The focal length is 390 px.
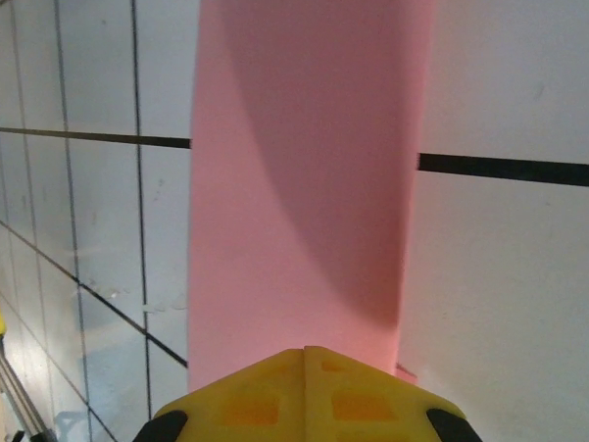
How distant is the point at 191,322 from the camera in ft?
0.557

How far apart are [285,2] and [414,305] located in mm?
91

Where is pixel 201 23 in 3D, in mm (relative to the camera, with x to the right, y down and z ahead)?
(-33, -71, 139)

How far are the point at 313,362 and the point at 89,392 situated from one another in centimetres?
27.4

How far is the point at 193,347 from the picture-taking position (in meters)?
0.171

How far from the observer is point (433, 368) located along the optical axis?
3.69 inches

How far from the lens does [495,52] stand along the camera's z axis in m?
0.077

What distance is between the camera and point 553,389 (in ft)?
0.251

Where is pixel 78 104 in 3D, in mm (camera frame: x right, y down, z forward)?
(-127, -69, 228)

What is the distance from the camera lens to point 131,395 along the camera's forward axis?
0.229 metres

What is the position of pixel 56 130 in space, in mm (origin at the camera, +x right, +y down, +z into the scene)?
(-161, -61, 261)

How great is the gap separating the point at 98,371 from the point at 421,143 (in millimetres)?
269

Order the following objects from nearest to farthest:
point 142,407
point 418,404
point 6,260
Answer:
1. point 418,404
2. point 142,407
3. point 6,260

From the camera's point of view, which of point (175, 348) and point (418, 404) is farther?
point (175, 348)

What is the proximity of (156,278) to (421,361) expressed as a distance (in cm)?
13.5

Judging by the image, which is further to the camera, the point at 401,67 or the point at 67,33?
the point at 67,33

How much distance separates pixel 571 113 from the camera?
2.73 inches

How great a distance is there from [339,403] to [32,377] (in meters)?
0.473

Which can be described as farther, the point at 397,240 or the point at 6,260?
the point at 6,260

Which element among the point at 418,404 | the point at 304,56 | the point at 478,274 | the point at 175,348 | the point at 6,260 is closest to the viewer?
the point at 418,404

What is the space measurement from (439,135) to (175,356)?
0.157 metres

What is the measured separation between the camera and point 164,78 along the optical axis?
16.0 cm

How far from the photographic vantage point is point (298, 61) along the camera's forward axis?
0.111m
